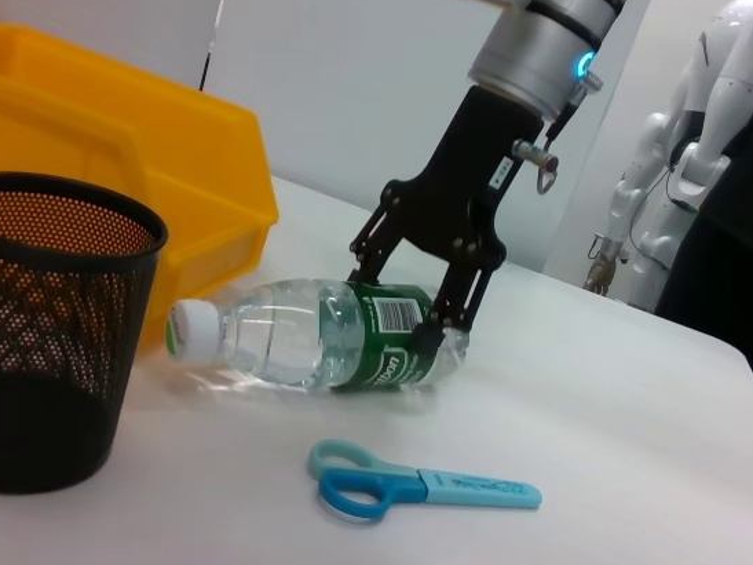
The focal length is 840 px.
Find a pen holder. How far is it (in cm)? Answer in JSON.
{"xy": [37, 321], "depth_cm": 30.6}
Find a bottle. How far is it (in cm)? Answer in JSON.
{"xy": [287, 335], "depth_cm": 43.5}
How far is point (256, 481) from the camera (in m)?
0.381
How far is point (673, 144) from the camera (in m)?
2.179
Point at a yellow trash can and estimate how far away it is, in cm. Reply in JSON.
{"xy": [108, 128], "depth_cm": 41.3}
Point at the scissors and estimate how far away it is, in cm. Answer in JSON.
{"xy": [416, 487], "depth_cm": 39.9}
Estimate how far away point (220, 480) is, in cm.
37.4
